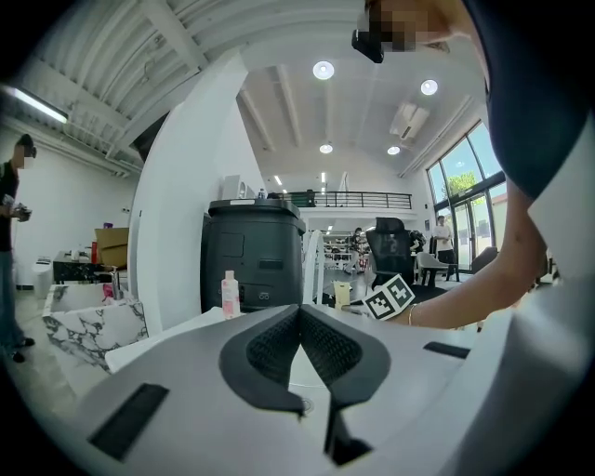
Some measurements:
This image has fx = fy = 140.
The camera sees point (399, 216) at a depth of 16.8 feet.
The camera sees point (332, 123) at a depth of 14.3 feet.
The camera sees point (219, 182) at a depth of 5.8 feet.
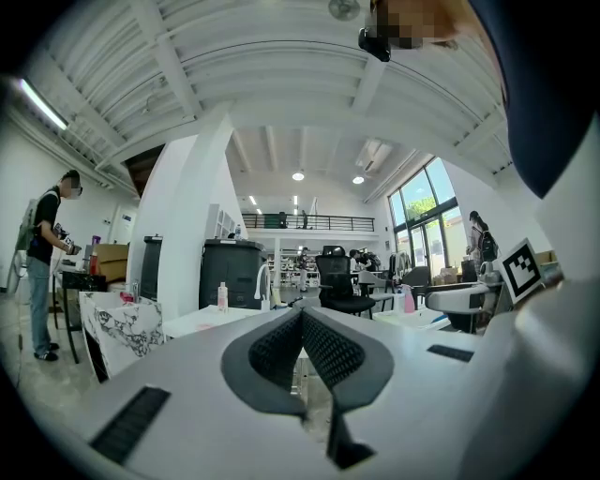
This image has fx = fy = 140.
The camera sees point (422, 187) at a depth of 13.9 feet.
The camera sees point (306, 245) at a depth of 22.3 feet.
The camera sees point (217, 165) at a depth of 3.8 feet.
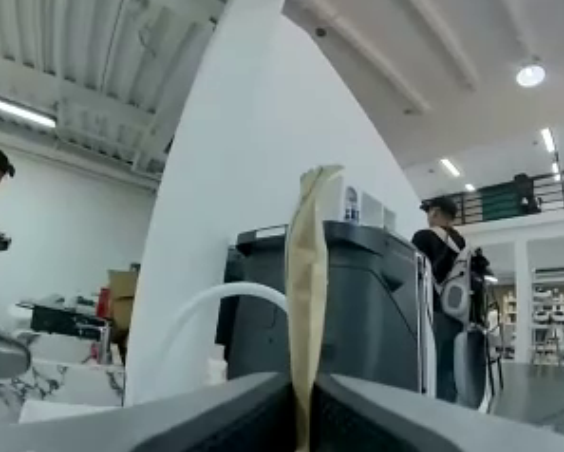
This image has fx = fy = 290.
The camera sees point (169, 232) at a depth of 2.9 feet.
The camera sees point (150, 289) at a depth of 2.8 feet.
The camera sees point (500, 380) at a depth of 7.8 feet.
